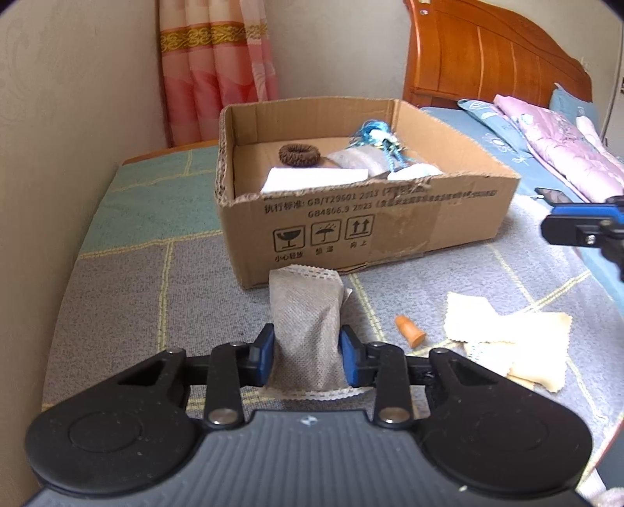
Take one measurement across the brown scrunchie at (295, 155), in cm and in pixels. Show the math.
Actual span ≈ 4.6 cm
Edges: (278, 155), (320, 155)
Span in the image = 320 - 278 = 42 px
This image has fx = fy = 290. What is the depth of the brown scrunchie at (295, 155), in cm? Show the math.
Distance from the camera = focal length * actual span / span in the image = 290 * 4.6 / 42 = 31.8 cm
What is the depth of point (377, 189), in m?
0.171
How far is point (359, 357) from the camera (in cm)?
10.2
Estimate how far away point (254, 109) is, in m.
0.329
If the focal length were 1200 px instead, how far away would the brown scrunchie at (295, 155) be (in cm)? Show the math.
Distance from the camera = focal length * actual span / span in the image = 1200 * 4.6 / 42 = 131.4 cm
